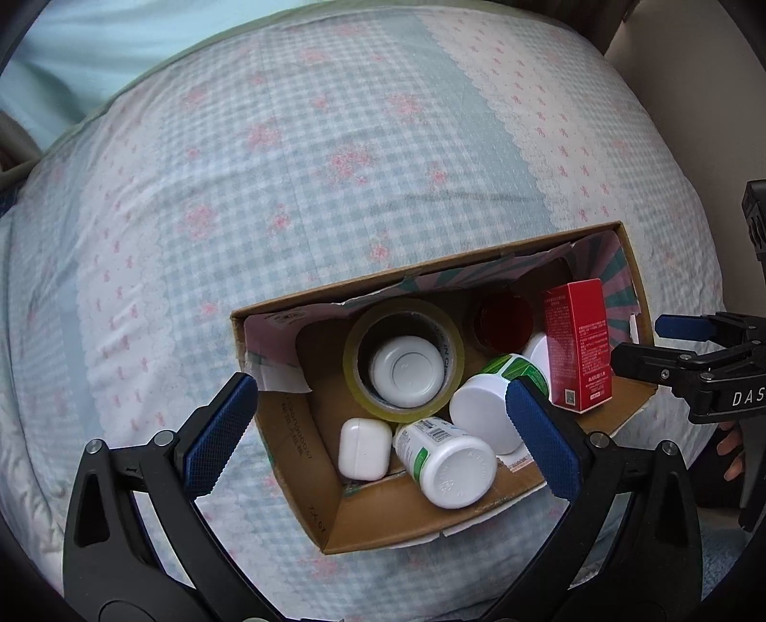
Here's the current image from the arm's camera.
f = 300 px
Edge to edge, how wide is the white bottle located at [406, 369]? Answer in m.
0.055 m.
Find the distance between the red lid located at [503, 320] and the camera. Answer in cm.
23.0 cm.
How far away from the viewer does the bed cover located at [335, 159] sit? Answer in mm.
279 mm.
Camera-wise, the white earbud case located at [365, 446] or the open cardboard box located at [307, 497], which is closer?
The open cardboard box.
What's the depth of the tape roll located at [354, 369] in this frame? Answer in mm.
210 mm.
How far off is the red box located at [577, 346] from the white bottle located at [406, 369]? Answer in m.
0.134 m.
